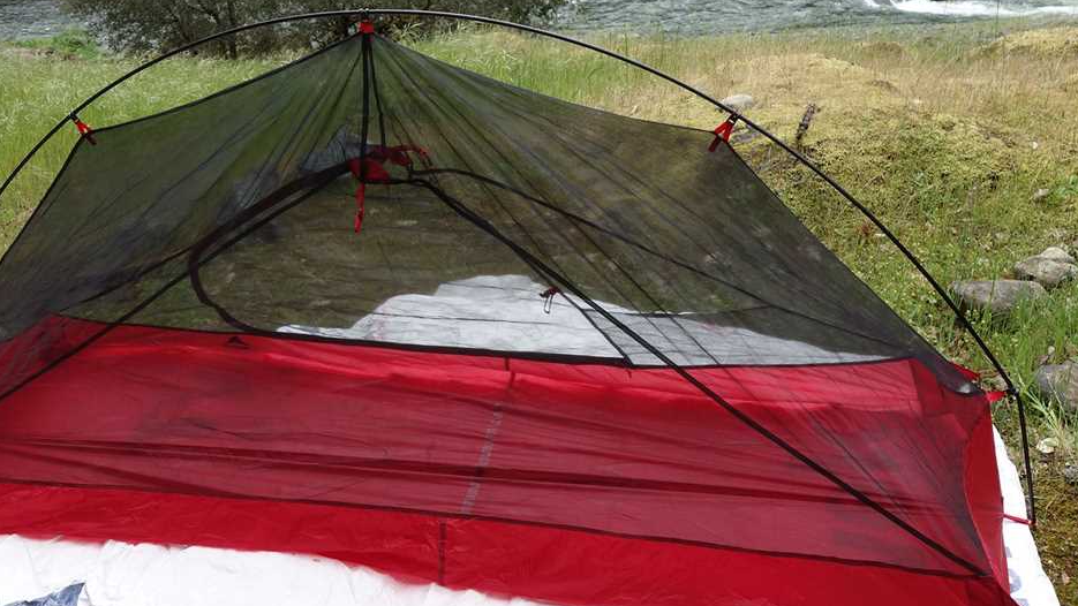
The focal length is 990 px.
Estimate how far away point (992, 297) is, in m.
3.787
